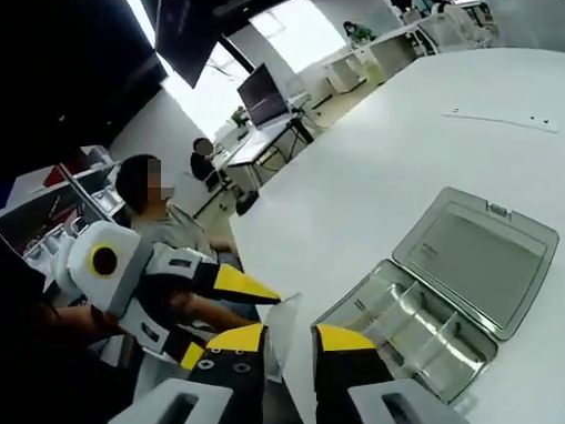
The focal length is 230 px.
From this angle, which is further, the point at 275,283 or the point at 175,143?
the point at 175,143

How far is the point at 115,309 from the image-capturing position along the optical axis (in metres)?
0.145

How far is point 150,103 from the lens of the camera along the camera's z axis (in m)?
3.709

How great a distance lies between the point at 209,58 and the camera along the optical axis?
74.4 centimetres

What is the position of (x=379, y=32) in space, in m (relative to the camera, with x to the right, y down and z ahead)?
(2.124, -3.999, 3.723)

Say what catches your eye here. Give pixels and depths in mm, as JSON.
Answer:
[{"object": "divider", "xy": [283, 323], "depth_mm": 123}, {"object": "broad white oval table", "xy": [430, 163], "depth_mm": 352}]

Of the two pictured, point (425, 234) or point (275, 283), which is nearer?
point (425, 234)

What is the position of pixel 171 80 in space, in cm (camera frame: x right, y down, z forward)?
(-213.2, -257.2, 364.5)

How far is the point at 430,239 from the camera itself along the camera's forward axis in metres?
0.222

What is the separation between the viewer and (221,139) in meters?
2.632

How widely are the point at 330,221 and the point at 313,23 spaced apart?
214.76 inches

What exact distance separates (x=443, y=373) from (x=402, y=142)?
45.3 cm

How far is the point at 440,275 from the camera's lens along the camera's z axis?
0.186 m

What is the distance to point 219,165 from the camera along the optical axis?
7.578 feet

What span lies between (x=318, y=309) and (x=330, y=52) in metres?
5.416

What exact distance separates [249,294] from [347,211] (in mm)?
312

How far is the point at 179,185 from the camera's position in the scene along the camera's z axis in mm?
4357

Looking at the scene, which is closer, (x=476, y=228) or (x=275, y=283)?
(x=476, y=228)
